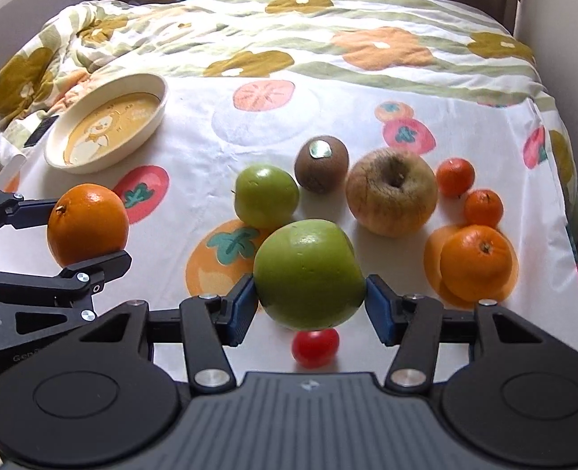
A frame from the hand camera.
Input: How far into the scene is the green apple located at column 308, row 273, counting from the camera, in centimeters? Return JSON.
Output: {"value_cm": 12.2}
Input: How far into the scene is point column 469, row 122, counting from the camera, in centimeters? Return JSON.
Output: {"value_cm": 34.3}
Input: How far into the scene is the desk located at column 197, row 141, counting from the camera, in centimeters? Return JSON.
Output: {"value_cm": 37.0}
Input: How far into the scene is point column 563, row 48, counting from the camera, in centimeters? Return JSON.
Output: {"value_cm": 67.6}
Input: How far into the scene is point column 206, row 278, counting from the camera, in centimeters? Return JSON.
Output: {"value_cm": 27.5}
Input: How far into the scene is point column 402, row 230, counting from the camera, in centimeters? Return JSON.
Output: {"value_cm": 24.3}
